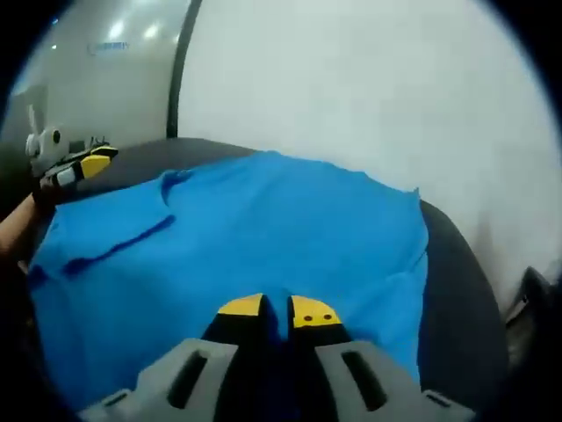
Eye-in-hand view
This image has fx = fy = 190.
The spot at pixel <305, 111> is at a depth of 528 millimetres.
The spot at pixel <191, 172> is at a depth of 293 millimetres.
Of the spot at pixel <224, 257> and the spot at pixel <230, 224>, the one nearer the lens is the spot at pixel <224, 257>.
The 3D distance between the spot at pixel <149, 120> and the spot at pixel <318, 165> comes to 907 millimetres.
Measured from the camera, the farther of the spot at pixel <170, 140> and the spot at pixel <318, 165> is the spot at pixel <170, 140>.
